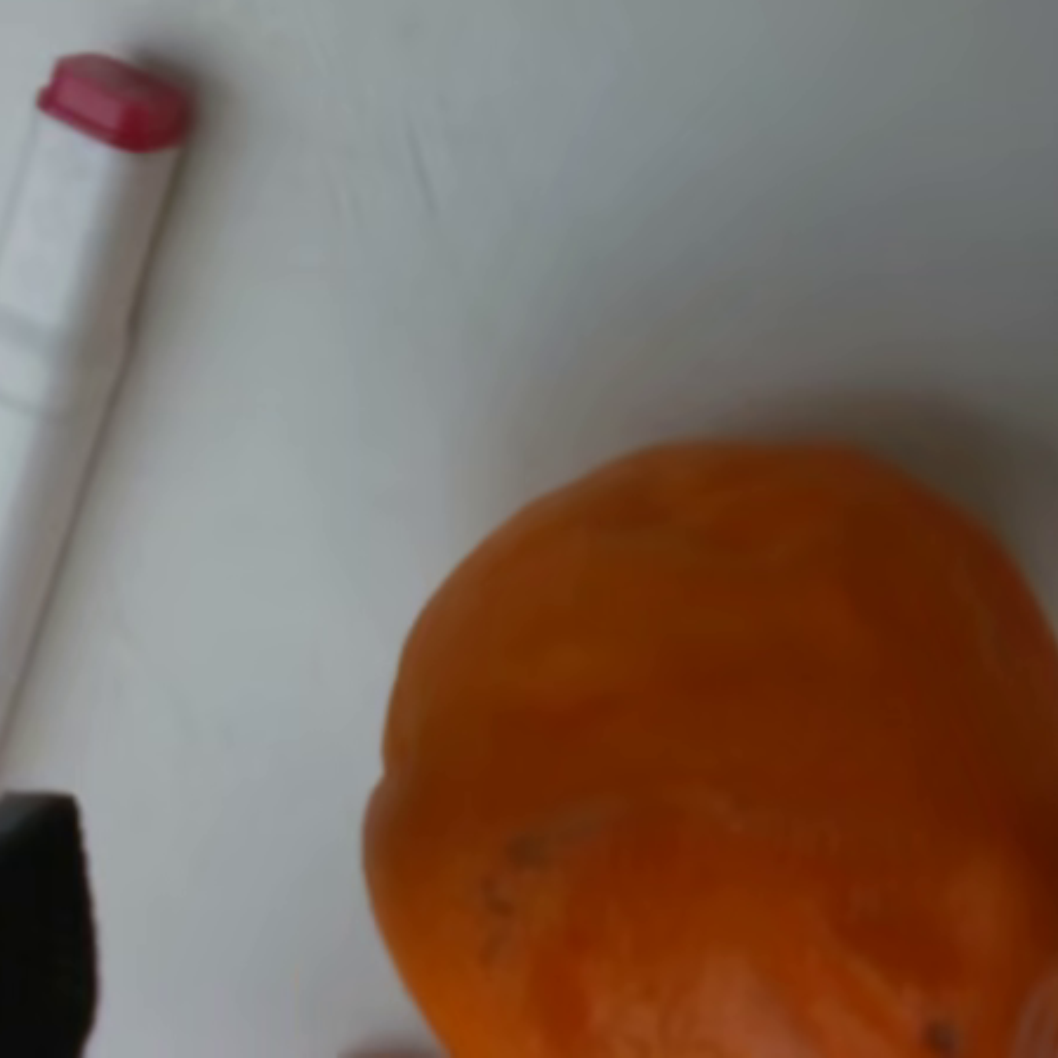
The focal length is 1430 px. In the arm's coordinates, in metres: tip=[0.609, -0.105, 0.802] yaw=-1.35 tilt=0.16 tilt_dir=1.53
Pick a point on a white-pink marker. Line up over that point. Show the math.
White-pink marker: pixel (43, 349)
Where the gripper would land: (637, 854)
Offset right in the picture ~ -0.073 m
Offset up in the picture ~ 0.028 m
Picture right, in the arm's axes = (cos(yaw), sin(yaw)) = (cos(-1.35), sin(-1.35)) = (0.219, -0.976)
Picture up, in the arm's axes = (-sin(yaw), cos(yaw)) = (0.976, 0.219)
Move = offset right * picture right + offset up * picture up = -0.073 * (0.219, -0.976) + 0.028 * (0.976, 0.219) = (0.011, 0.077) m
Target = tip + move = (0.609, -0.105) + (0.011, 0.077) = (0.620, -0.028) m
Length of the move = sqrt(0.011**2 + 0.077**2) = 0.078 m
Lined up before the move (within 0.02 m)? 0.078 >= 0.02, so no
